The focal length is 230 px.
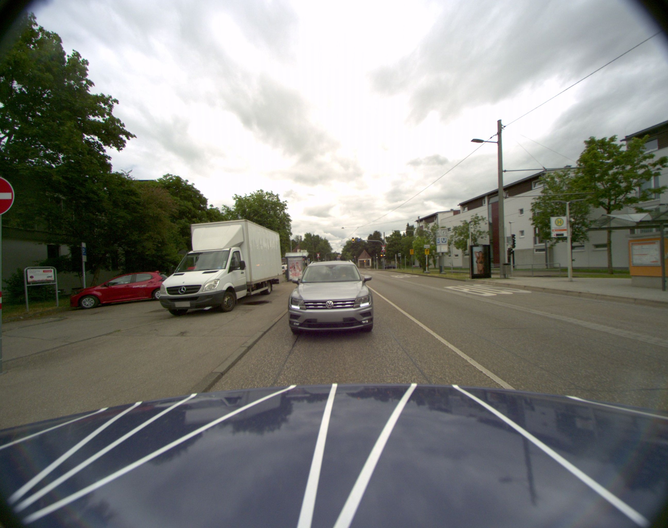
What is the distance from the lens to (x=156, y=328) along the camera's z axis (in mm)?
6430

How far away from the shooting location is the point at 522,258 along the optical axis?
29275 millimetres

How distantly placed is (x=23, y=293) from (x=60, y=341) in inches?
429

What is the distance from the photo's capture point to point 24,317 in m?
9.53

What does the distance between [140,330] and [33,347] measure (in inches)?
73.3

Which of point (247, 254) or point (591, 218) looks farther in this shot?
point (591, 218)

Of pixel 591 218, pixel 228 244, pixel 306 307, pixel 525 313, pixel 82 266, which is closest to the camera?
pixel 306 307

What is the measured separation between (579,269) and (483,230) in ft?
45.6

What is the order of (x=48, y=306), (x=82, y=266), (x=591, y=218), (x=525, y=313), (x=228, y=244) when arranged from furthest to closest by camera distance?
(x=591, y=218), (x=82, y=266), (x=48, y=306), (x=228, y=244), (x=525, y=313)

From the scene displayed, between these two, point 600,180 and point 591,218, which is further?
point 591,218

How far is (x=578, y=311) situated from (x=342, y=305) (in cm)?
759

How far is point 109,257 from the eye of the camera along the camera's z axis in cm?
1631

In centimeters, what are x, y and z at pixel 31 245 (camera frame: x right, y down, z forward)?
(-1895, -130, 1461)

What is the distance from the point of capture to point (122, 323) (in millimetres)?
7386

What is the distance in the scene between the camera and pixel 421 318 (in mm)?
6875

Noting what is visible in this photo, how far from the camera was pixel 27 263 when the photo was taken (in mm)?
14410

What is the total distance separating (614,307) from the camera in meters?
7.20

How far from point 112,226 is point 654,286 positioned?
964 inches

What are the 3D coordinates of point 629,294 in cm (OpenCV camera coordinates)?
(1019, 97, 811)

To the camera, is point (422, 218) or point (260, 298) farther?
point (422, 218)

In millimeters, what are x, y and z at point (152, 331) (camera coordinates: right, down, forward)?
(-4797, 1691, 6158)

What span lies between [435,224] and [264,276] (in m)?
42.4

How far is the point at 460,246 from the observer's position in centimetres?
3476
